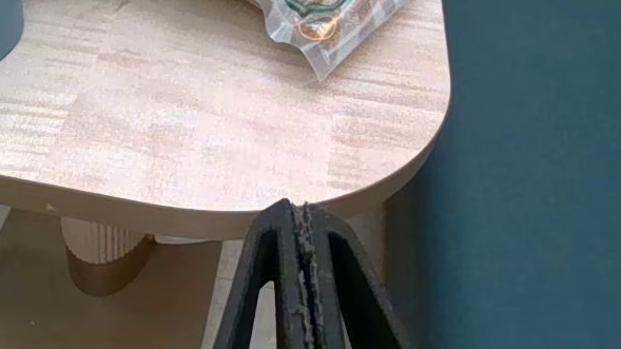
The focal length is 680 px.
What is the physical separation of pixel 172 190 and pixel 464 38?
81.7 cm

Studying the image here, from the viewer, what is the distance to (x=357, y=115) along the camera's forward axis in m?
0.38

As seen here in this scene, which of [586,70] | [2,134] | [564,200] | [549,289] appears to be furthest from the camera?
[586,70]

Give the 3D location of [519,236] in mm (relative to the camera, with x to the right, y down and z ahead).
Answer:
(227, 71, 774)

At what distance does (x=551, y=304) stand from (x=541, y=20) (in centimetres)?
56.2

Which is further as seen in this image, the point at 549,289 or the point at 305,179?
the point at 549,289

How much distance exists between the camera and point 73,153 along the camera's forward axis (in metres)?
0.31

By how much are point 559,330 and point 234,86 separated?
0.47m

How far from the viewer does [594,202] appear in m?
0.84

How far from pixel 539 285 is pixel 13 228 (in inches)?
33.37

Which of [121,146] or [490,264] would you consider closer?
[121,146]

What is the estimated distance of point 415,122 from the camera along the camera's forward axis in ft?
1.25

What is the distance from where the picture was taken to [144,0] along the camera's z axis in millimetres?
415

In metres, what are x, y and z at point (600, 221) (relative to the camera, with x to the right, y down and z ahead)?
(0.329, 0.057, 0.817)

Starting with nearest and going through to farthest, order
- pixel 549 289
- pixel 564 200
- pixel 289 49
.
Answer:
pixel 289 49
pixel 549 289
pixel 564 200

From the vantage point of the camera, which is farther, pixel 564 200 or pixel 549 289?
pixel 564 200

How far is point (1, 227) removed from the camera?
1131mm

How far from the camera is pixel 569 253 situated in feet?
2.53

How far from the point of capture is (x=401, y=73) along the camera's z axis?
0.41 m

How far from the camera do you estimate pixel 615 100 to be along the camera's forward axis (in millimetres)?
1003

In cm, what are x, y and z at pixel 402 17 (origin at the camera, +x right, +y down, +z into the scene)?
(5.6, -9.8, 45.6)

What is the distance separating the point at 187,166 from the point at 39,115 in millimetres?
78

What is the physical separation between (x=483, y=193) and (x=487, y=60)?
27.5 centimetres
